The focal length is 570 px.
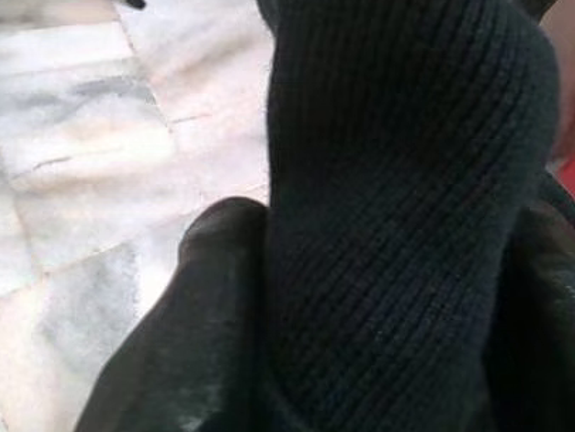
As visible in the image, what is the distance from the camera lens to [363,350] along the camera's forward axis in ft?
0.201

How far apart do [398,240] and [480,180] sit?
1.1cm

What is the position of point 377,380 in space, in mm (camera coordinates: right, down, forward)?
(10, 18, 61)

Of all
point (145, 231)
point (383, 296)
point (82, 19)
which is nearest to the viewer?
point (383, 296)

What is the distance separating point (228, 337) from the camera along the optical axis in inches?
2.44

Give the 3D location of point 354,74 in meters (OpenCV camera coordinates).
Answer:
(0.007, -0.015, 0.061)

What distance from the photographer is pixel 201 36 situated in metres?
1.135

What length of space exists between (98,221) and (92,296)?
0.414 feet

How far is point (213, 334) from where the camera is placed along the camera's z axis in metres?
0.061

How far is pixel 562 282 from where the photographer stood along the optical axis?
0.208ft

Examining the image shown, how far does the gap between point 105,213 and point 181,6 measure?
1.655ft

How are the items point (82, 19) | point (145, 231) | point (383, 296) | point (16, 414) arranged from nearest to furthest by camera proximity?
point (383, 296) → point (16, 414) → point (145, 231) → point (82, 19)

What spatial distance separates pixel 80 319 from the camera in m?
0.829

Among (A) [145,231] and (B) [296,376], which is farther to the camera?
(A) [145,231]

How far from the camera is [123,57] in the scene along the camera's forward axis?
1092 millimetres

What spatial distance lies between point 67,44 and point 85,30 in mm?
50

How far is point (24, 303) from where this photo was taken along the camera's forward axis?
0.835m

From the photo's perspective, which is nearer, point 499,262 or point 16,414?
point 499,262

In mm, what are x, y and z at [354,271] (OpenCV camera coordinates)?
(7, 6, 62)

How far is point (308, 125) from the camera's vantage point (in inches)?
2.59

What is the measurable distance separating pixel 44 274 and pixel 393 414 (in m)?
0.881

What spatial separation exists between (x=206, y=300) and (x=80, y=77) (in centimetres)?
109.2

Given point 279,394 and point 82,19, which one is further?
point 82,19
